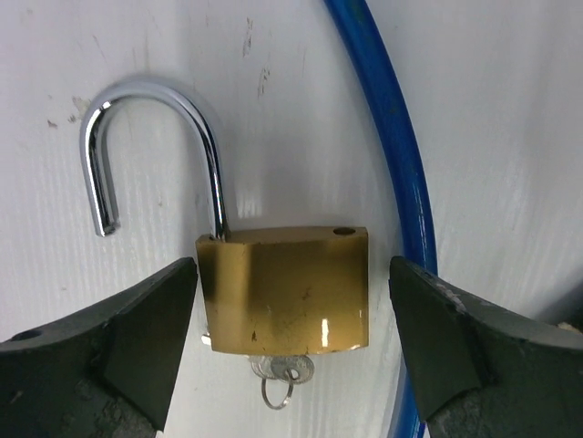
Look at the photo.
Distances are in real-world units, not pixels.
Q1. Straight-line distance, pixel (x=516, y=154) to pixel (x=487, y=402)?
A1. 9.8cm

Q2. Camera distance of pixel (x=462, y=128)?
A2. 13.2cm

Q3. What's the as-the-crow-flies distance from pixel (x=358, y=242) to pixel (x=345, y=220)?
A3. 1.4cm

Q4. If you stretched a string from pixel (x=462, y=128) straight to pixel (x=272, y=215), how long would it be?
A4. 8.0cm

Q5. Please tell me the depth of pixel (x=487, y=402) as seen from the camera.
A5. 7.3cm

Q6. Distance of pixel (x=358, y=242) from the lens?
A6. 13.3cm

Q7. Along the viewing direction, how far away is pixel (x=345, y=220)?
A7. 14.4cm

